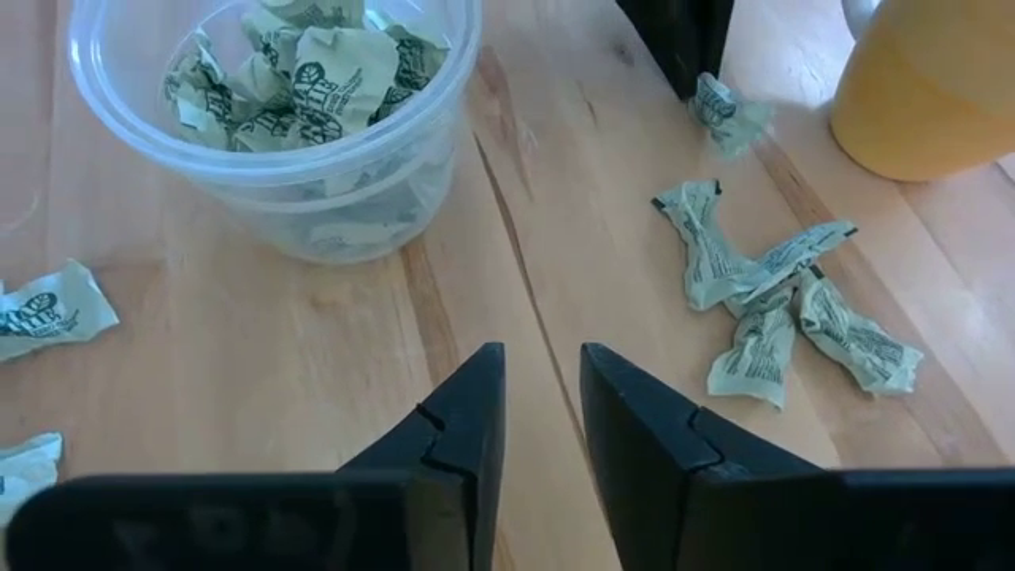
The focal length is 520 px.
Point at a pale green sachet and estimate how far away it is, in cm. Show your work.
Location: (847, 335)
Edges: (802, 298), (912, 387)
Apparent span = √((912 − 802)² + (387 − 298)²) = 141 px
True span ≈ 4.8 cm
Depth = focal length × true span ÷ apparent span = 520 × 4.8 ÷ 141 = 17.7 cm
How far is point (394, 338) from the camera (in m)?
0.191
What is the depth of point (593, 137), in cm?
23.2
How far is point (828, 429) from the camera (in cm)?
18.5
